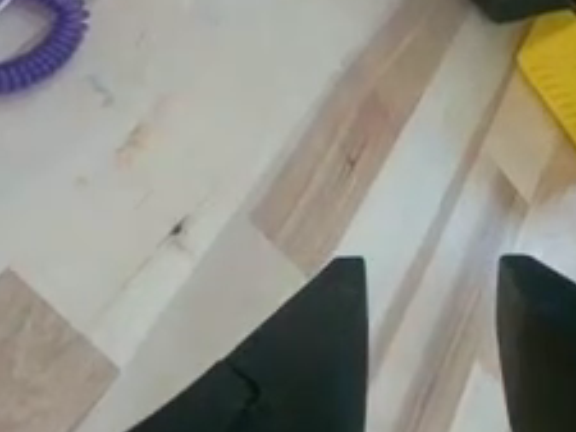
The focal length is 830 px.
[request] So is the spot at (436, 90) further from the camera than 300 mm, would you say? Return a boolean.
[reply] True
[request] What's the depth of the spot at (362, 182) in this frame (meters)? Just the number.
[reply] 0.352
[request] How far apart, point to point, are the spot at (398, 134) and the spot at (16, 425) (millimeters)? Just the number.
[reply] 208
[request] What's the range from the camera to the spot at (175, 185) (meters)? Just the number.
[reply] 0.291
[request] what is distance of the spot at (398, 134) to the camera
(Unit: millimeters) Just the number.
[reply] 376
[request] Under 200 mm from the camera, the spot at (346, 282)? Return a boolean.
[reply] True
